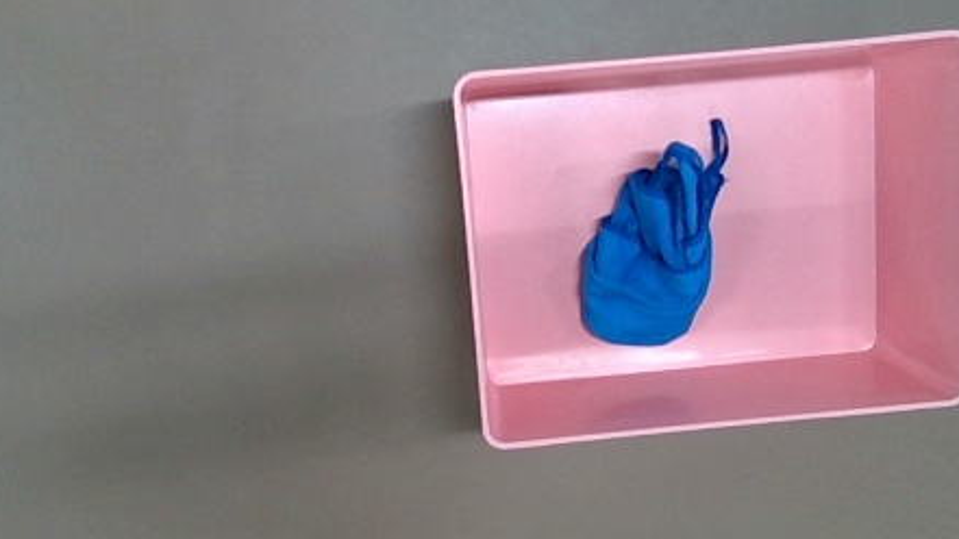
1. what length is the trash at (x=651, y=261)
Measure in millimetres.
around 141 mm
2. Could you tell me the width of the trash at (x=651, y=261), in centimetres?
around 7.7 cm
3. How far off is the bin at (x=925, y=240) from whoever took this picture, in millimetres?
around 574 mm
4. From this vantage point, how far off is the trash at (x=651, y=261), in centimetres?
around 60.3 cm
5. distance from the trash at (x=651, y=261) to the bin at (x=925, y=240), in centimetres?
around 18.5 cm
